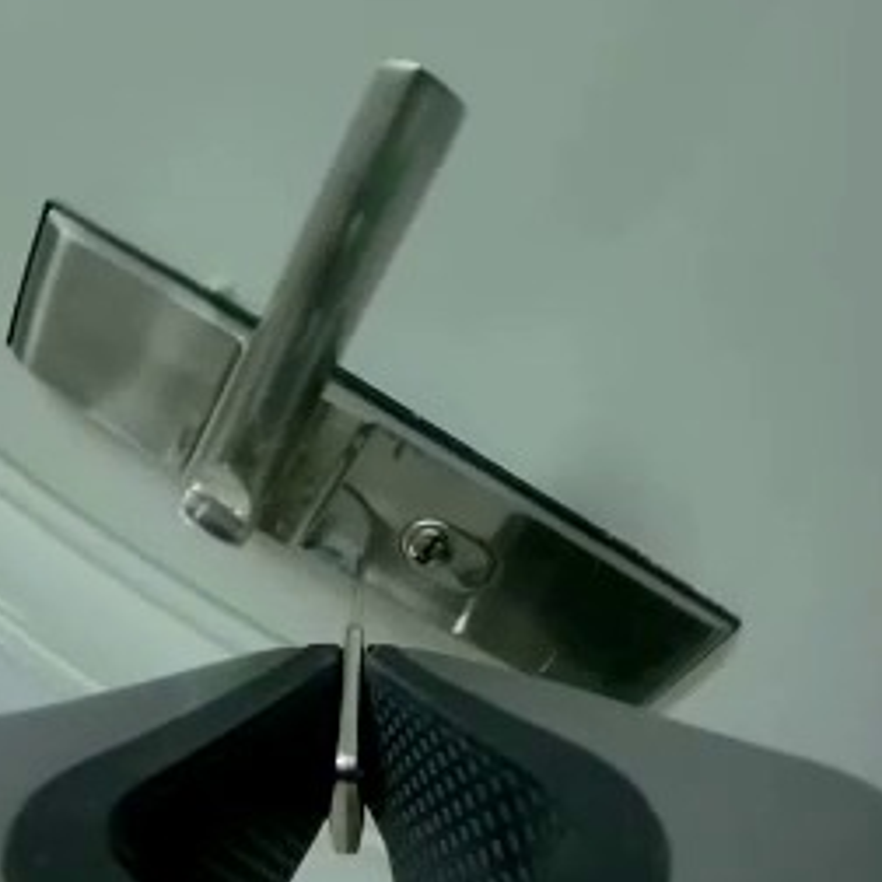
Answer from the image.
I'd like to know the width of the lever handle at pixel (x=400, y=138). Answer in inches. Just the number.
0.8

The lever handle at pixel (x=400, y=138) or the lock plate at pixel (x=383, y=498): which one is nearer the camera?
lever handle

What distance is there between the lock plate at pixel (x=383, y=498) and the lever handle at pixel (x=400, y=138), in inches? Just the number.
4.7

